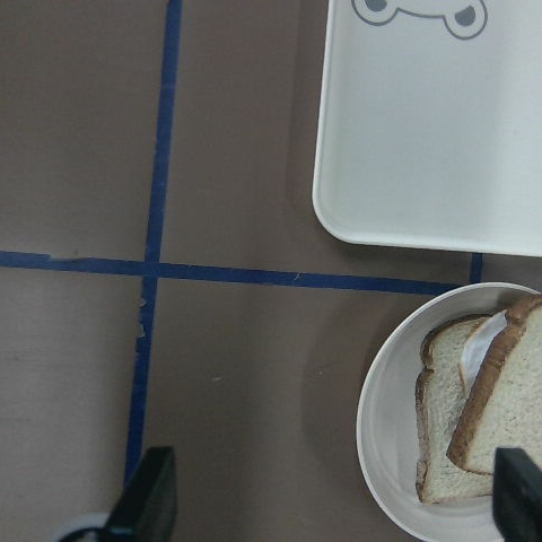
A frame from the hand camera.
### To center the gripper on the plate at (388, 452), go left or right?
Confirmed: right.

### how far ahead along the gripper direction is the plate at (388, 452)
Estimated 21.7 centimetres.

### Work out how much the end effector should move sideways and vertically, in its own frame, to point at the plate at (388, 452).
It's 5.9 centimetres right and 10.0 centimetres down in the gripper's frame.

